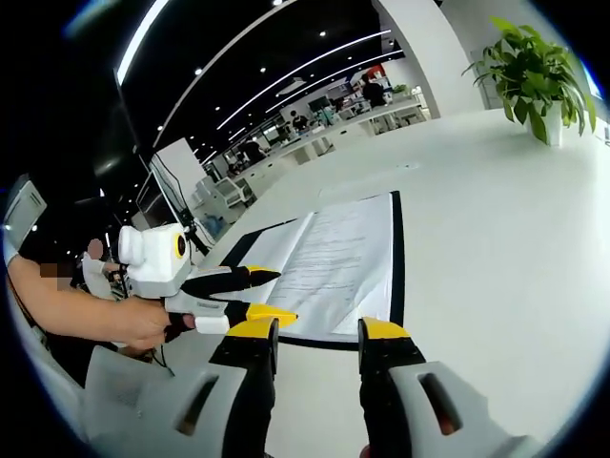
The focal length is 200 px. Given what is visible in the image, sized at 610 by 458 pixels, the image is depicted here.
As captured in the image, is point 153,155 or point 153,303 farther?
point 153,155

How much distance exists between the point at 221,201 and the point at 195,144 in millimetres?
2730

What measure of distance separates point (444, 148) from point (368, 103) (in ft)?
14.179

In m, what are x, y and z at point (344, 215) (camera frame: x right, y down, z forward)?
(0.062, -0.036, 0.393)

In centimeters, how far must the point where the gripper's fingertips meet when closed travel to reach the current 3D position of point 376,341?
5.2

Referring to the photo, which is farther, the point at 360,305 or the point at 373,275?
the point at 373,275

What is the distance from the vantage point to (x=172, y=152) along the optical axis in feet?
11.844

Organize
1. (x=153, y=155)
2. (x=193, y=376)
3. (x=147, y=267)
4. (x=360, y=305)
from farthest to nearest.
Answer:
(x=153, y=155), (x=360, y=305), (x=147, y=267), (x=193, y=376)

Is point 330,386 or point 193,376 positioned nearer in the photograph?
point 193,376

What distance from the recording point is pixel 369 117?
2114 mm

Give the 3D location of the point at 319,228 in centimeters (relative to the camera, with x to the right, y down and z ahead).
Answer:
(1.3, -1.0, 39.2)

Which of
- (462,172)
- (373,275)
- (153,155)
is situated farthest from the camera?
(153,155)

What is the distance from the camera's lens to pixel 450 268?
0.192 meters

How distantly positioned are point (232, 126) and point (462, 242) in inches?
241.81

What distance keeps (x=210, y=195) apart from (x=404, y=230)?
388.7cm

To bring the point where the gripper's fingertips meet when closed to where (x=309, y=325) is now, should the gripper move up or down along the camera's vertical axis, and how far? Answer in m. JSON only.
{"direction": "down", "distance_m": 0.046}

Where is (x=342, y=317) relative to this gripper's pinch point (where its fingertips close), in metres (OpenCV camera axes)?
(0.028, 0.030, 0.080)

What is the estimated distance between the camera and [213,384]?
0.156ft

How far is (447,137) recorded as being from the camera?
19.85 inches

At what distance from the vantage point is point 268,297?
0.301 metres

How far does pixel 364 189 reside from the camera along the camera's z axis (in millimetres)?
472

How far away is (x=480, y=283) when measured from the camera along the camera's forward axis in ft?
0.503

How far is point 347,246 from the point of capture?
312 millimetres

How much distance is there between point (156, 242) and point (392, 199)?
38.1 centimetres

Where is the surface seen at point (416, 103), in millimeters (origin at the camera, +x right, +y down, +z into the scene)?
(1193, -1492, 1729)

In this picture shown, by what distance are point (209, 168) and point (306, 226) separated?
5.628 m

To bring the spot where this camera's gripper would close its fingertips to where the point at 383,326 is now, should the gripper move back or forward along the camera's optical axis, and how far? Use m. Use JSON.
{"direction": "back", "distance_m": 0.033}
